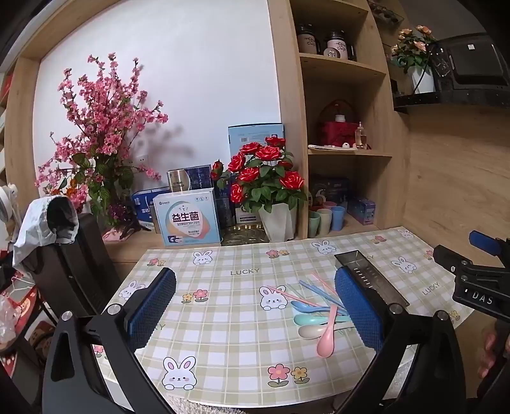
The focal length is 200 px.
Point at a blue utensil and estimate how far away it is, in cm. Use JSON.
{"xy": [312, 288], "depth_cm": 50.5}
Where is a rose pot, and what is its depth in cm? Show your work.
Pixel: (279, 223)
Edge pixels: (264, 226), (295, 219)
Apparent size = sqrt((295 - 264)^2 + (226 - 219)^2) = 32 px
True size ≈ 13.0 cm
Distance = focal length * true size / apparent size = 200 * 13.0 / 32 = 81.2 cm
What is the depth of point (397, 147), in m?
0.656
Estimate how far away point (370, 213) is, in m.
0.863
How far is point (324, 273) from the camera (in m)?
0.564
